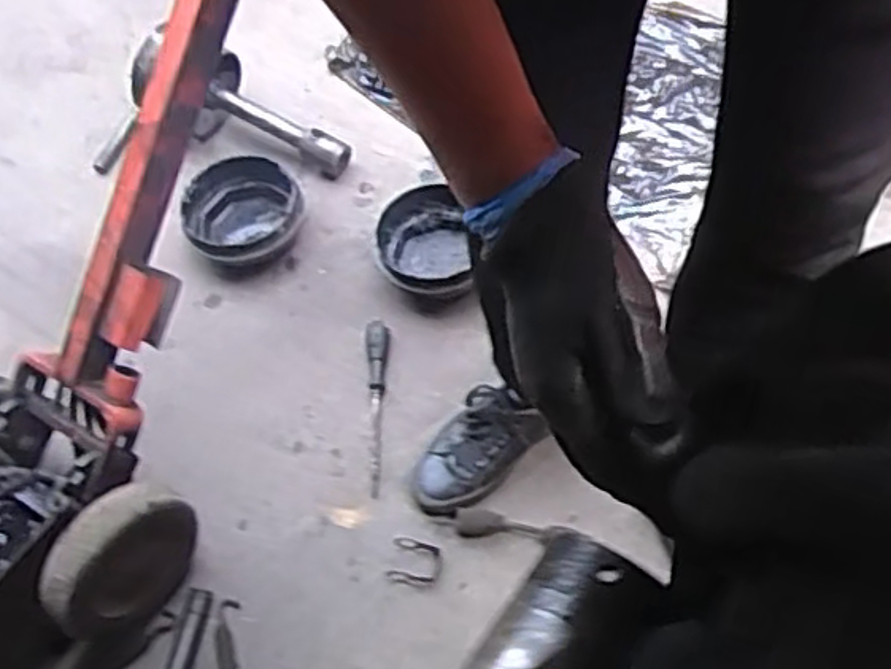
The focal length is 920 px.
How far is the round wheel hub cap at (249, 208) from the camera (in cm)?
125.9
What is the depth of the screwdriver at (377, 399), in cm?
113.2
